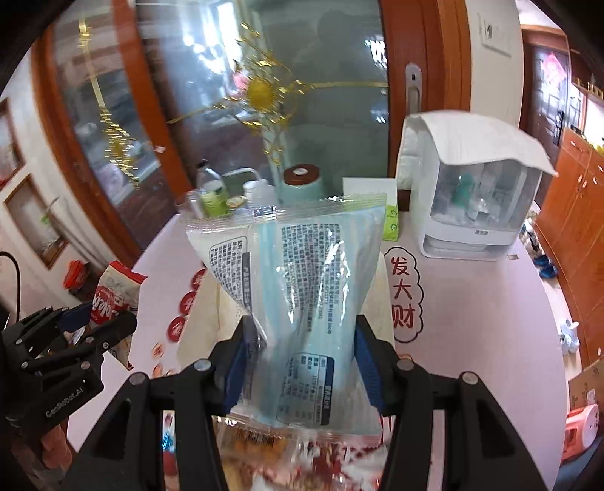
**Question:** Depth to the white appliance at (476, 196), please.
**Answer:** Maybe 12.8 in.

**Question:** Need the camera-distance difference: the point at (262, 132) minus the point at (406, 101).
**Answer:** Roughly 5.3 in.

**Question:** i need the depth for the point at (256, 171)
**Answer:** 23.4 in from the camera.

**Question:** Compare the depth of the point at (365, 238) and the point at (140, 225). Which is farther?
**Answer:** I think the point at (140, 225).

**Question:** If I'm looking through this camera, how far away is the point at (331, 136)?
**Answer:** Depth: 19.5 in.

